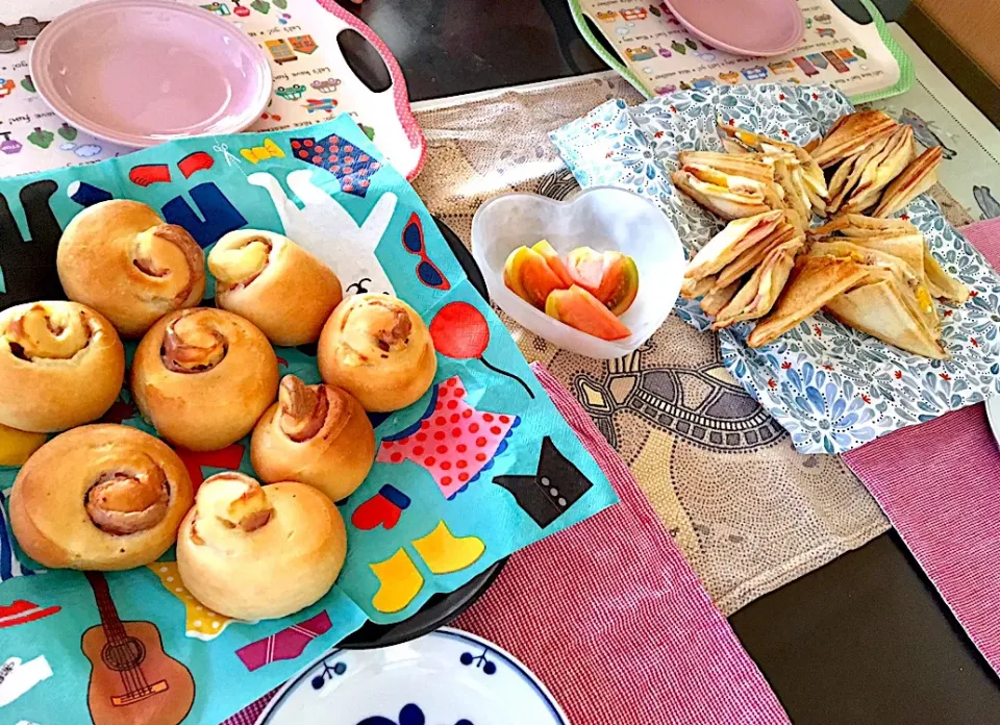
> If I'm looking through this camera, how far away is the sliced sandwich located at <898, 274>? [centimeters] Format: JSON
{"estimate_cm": 75}
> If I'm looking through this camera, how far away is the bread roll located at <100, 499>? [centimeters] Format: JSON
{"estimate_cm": 51}
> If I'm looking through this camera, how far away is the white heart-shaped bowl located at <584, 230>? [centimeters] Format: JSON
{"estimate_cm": 73}
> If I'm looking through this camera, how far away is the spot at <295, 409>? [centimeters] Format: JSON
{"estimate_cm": 55}
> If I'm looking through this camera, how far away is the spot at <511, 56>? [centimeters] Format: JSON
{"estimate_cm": 85}
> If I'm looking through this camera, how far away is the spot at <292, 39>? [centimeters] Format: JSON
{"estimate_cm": 78}
